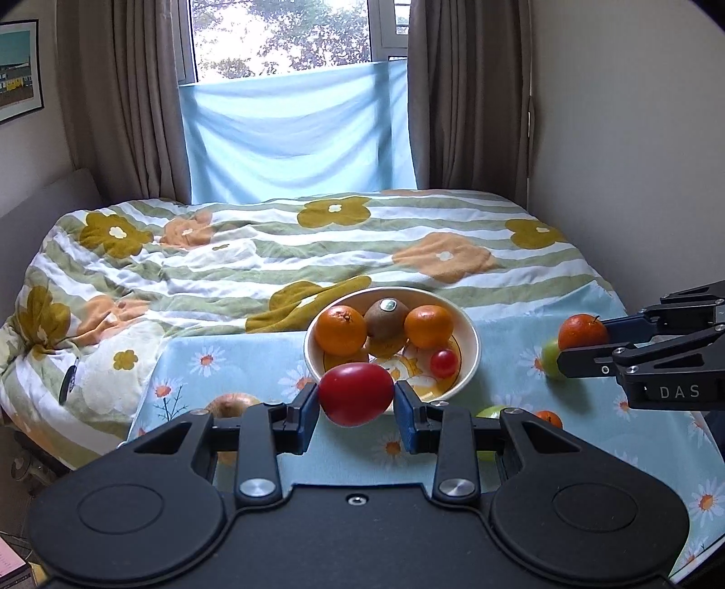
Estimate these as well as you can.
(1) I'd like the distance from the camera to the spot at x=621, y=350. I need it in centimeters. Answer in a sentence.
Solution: Seen from the camera, the spot at x=621, y=350 lies at a depth of 13.9 cm.
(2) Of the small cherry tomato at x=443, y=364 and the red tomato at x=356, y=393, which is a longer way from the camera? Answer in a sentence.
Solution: Of the pair the small cherry tomato at x=443, y=364 and the red tomato at x=356, y=393, the one farther out is the small cherry tomato.
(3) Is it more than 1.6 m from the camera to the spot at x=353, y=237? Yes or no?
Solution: No
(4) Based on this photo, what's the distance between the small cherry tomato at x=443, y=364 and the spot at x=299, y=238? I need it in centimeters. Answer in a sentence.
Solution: The 3D distance between the small cherry tomato at x=443, y=364 and the spot at x=299, y=238 comes to 81.0 cm.
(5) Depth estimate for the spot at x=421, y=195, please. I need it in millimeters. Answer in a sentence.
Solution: Relative to the camera, the spot at x=421, y=195 sits at a depth of 1249 mm.
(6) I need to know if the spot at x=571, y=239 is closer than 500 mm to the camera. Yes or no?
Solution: No
